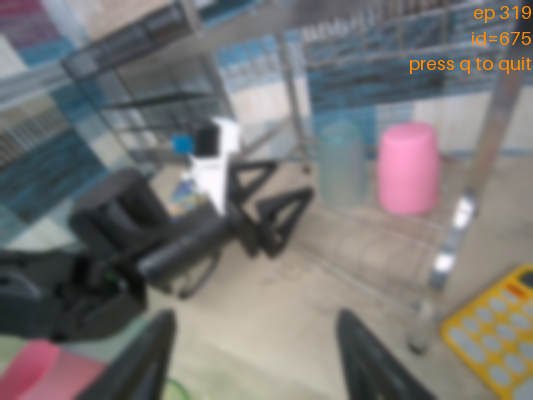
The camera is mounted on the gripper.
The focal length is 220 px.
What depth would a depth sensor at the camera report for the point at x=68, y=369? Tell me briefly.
Around 0.281 metres.

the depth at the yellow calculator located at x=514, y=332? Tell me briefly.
Roughly 0.251 metres.

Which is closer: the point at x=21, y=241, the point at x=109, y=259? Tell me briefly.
The point at x=109, y=259 is the nearer one.

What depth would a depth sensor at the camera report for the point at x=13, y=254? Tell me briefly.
I'd estimate 0.193 metres.

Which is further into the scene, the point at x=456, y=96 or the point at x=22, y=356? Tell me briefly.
the point at x=456, y=96

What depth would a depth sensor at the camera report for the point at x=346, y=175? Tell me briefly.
Approximately 0.349 metres.

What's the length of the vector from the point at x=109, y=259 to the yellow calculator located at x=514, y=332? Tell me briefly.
Just about 0.418 metres.

